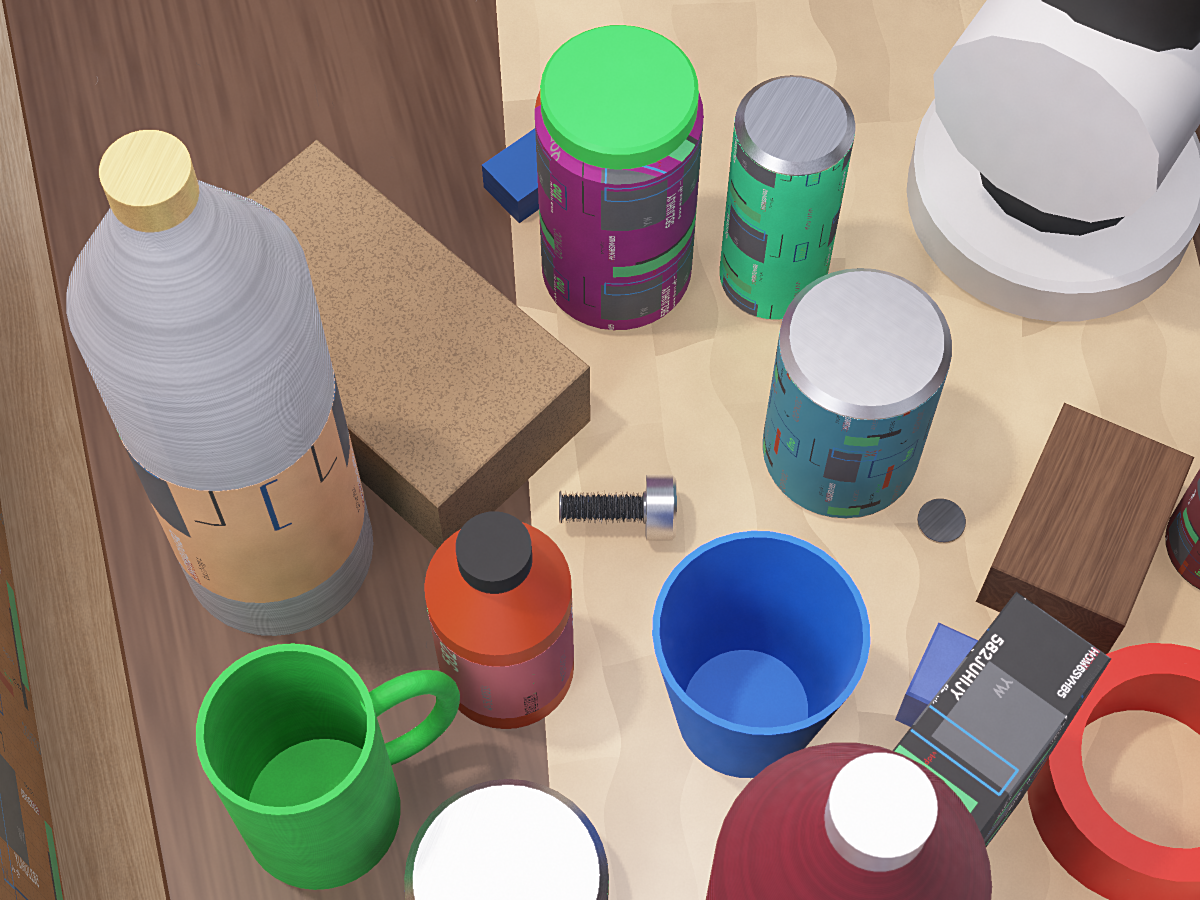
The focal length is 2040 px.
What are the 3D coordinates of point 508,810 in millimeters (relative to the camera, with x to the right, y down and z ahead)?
(-38, 151, 857)

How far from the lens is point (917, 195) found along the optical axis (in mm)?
1004

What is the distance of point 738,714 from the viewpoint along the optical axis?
90.8 centimetres

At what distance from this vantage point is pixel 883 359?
86.7cm

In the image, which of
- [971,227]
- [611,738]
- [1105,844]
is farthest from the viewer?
[971,227]

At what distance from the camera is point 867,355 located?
86.8cm

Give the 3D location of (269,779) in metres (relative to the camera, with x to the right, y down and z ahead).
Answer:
(-0.145, 0.144, 0.895)

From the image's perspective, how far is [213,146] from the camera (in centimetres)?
104.8

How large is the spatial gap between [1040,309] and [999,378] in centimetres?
3.9

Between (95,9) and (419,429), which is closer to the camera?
(419,429)

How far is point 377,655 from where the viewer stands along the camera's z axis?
925 millimetres

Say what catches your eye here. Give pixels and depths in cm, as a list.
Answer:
- cup (757, 647): 91.8 cm

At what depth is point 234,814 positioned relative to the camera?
2.635 feet

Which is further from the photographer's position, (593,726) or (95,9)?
(95,9)

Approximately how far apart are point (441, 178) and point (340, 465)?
0.806 ft

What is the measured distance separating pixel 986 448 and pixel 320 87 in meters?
0.390

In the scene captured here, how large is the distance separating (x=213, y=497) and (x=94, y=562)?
4.018 feet

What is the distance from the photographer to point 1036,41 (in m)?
0.850
